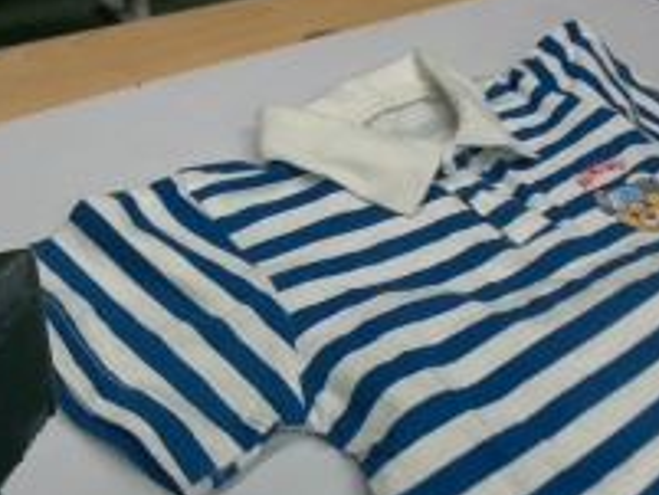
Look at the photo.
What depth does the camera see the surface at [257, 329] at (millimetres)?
Roughly 235 millimeters.
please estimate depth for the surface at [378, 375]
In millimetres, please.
218 millimeters.
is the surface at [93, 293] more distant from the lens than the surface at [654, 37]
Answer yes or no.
No
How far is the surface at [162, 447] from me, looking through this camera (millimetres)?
198 millimeters from the camera.
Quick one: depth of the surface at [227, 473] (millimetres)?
That's 195 millimeters.
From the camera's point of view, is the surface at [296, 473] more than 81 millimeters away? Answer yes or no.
Yes
